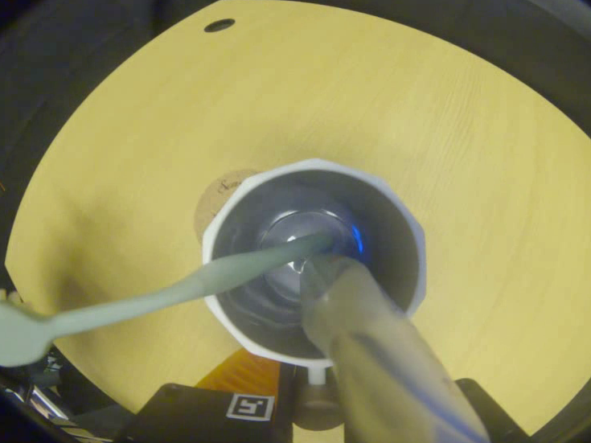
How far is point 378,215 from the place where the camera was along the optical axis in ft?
0.337

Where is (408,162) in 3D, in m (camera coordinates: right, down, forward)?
(0.105, -0.063, 0.220)

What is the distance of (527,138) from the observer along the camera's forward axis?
8.32 inches

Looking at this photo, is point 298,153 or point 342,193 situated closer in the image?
point 342,193

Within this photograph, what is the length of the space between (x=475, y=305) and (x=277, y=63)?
0.373m

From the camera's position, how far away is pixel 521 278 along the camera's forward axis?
0.593ft

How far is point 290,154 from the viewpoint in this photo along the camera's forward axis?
233 mm

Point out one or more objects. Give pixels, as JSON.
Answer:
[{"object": "cup", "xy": [313, 260]}]

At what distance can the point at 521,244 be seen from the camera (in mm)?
188

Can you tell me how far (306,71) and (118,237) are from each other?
30.3 centimetres

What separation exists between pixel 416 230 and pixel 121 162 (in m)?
0.319

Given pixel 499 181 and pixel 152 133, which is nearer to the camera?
pixel 499 181

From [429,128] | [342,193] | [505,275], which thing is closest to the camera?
[342,193]

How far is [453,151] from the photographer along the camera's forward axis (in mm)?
218

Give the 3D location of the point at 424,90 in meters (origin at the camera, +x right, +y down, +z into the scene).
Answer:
(0.148, -0.176, 0.237)

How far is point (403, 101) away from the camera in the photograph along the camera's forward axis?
0.236 m

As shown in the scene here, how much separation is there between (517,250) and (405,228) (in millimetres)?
211

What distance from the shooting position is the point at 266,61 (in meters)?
0.266
